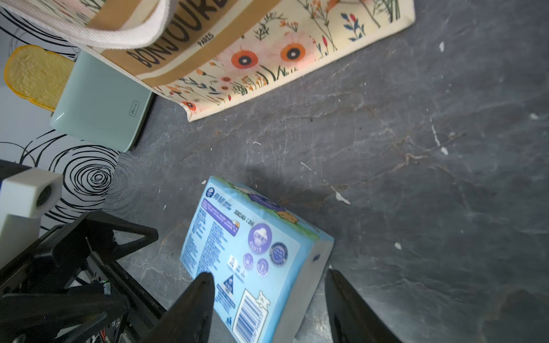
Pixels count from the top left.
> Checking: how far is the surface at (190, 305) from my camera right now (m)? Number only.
0.071
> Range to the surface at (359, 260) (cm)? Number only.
16.4
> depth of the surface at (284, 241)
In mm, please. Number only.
144
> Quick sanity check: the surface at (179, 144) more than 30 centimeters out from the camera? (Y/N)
Y
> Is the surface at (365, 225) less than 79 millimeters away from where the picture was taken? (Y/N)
N
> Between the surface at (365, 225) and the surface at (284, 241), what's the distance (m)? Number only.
0.077
